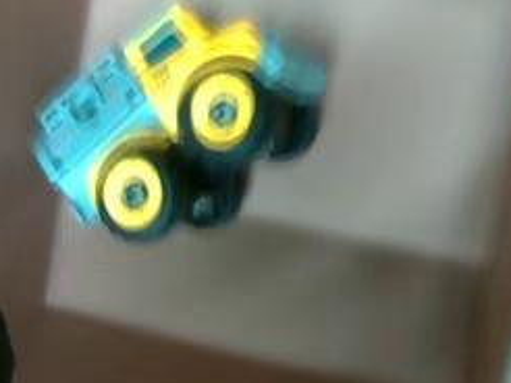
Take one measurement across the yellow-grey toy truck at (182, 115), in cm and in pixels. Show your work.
True span: about 7.4 cm
Edge pixels: (124, 41), (242, 192)
Apparent span = sqrt((242 - 124)^2 + (192 - 41)^2) = 192 px
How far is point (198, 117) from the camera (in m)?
0.23
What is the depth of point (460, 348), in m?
0.29
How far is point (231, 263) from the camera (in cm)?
29.8
